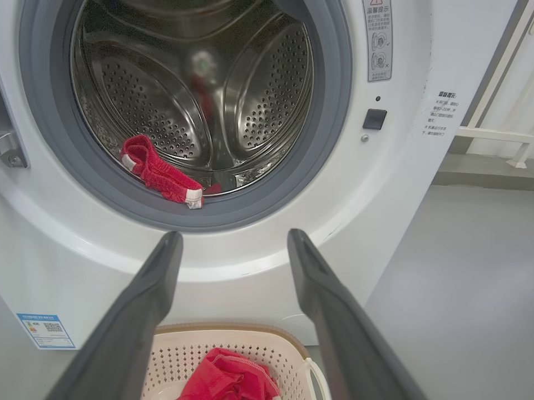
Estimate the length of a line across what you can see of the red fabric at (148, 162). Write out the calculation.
Real span ~ 12.1 cm
Endpoints: (125, 141), (185, 195)
Span in pixels = sqrt((185 - 125)**2 + (195 - 141)**2) = 81 px
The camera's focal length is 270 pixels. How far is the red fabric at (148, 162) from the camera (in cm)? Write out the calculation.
Distance from the camera = focal length * real span / span in pixels = 270 * 12.1 / 81 = 40.3 cm
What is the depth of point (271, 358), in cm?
45.8
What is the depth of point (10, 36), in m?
0.235
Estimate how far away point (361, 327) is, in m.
0.064
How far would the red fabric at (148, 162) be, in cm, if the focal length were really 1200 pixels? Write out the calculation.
Distance from the camera = focal length * real span / span in pixels = 1200 * 12.1 / 81 = 179.3 cm
